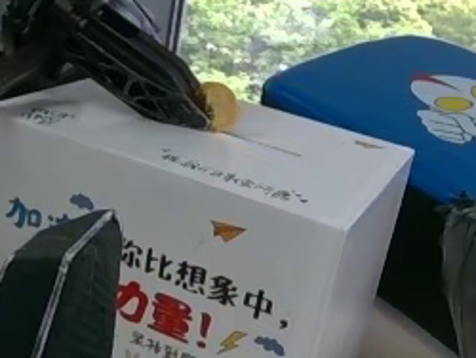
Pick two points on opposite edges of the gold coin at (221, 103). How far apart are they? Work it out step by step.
Physical size ≈ 2.1 cm
Opposite edges: (216, 83), (227, 127)
Apparent size = √((227 - 216)² + (127 - 83)²) = 45 px
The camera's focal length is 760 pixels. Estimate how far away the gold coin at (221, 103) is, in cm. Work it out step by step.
Distance from the camera = focal length · physical size / apparent size = 760 · 2.1 / 45 = 35.5 cm
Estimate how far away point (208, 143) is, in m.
0.317
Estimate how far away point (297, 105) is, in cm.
52.5
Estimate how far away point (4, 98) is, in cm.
32.4
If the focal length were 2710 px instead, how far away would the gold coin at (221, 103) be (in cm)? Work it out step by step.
Distance from the camera = focal length · physical size / apparent size = 2710 · 2.1 / 45 = 126.5 cm
